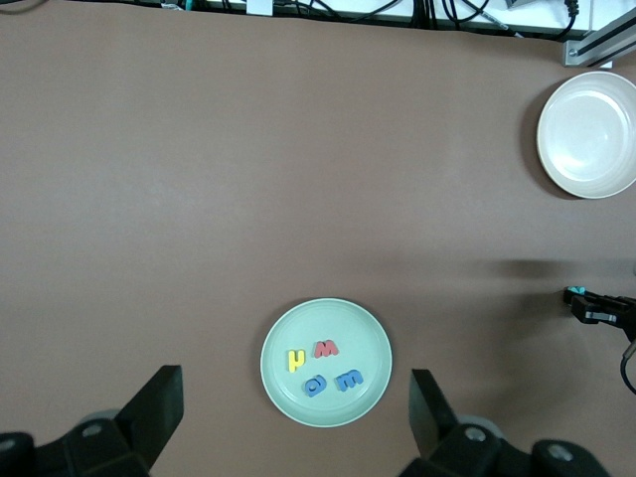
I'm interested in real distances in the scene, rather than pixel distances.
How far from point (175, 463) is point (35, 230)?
41.0 cm

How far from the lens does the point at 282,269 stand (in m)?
0.594

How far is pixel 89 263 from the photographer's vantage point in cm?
56.7

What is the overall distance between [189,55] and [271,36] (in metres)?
0.126

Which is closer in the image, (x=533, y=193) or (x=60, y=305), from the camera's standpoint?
(x=60, y=305)

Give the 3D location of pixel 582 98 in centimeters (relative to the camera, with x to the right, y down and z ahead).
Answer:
(42.2, -23.2, 61.6)

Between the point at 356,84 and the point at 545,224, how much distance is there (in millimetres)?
381

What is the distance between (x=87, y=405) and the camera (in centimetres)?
57.6

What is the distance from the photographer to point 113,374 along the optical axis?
57.7cm

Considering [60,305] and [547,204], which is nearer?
[60,305]

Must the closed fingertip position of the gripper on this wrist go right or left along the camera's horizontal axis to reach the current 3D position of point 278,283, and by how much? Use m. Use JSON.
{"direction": "left", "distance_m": 0.055}

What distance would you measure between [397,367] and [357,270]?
17.0cm

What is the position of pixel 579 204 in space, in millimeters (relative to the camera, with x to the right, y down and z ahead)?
(429, -64, 634)

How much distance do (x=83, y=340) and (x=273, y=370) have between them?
0.941 feet

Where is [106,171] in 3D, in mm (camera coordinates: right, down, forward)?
(-316, -105, 564)

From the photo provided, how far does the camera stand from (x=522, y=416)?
64.1 cm

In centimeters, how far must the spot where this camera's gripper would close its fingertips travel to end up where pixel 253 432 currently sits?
50.5

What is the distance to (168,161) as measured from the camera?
57.2 cm

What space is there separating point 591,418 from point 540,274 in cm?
26.8

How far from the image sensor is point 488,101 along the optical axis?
2.010 feet

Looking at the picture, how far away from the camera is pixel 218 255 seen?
584mm

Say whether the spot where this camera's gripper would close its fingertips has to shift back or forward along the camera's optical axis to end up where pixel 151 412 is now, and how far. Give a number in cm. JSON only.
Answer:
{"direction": "back", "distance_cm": 4.0}

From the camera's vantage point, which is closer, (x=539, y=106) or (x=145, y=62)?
(x=145, y=62)

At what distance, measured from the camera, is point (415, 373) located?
144 millimetres

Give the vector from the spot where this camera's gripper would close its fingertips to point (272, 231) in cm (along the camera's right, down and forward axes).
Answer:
(-6.4, -8.0, 42.6)
